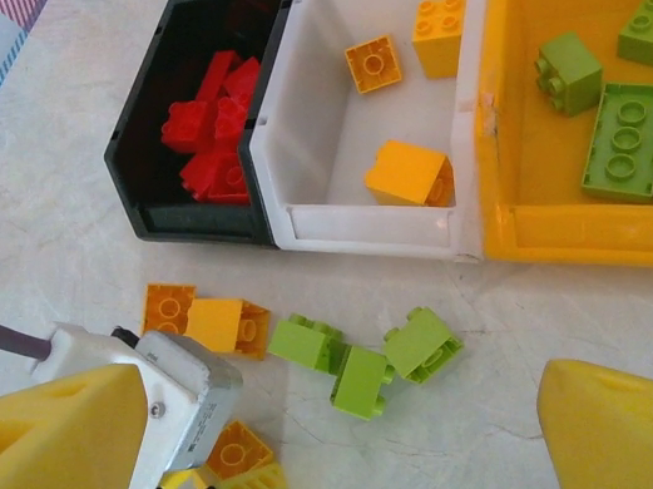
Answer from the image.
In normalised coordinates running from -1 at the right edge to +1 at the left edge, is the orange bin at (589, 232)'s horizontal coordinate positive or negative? Negative
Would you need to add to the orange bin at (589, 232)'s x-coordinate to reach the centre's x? No
